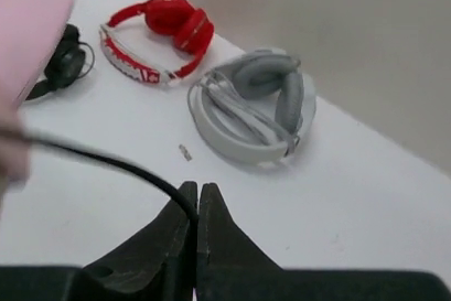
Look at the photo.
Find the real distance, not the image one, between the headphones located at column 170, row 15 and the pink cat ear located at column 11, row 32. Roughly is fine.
Measured point to point, the headphones located at column 170, row 15 and the pink cat ear located at column 11, row 32 are 67 centimetres apart.
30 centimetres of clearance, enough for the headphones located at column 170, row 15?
yes
